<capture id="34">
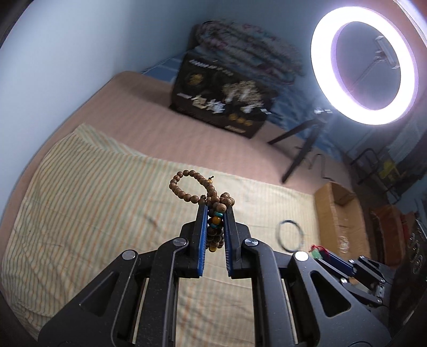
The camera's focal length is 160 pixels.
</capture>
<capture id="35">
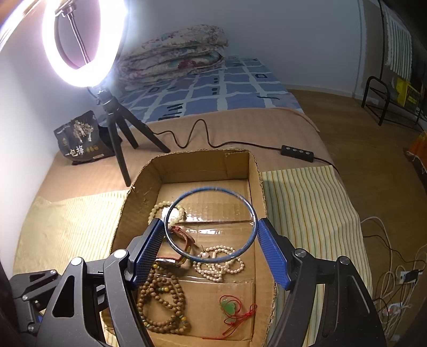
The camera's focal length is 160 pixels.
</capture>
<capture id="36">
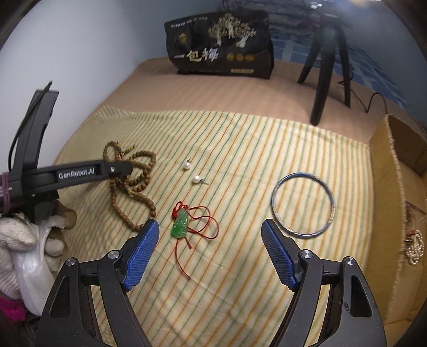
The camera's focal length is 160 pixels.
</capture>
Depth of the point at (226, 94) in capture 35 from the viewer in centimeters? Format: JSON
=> {"estimate_cm": 55.0}
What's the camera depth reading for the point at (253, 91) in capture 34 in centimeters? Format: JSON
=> {"estimate_cm": 33.1}
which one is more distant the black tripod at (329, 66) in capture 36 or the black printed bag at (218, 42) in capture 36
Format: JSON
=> {"estimate": "black printed bag"}
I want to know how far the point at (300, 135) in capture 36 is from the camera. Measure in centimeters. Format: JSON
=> {"estimate_cm": 18.2}
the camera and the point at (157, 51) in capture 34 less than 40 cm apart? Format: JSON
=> {"estimate": false}
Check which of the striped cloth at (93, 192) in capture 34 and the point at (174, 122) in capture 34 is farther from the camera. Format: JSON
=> {"estimate": "point at (174, 122) in capture 34"}
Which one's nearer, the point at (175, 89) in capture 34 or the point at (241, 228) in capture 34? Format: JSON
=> {"estimate": "point at (241, 228) in capture 34"}
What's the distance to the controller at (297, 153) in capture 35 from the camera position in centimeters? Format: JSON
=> {"estimate_cm": 28.0}
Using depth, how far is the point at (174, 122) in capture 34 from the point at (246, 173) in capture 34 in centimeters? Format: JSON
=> {"estimate_cm": 19.8}
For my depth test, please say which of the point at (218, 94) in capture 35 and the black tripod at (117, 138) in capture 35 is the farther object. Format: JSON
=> {"estimate": "point at (218, 94) in capture 35"}
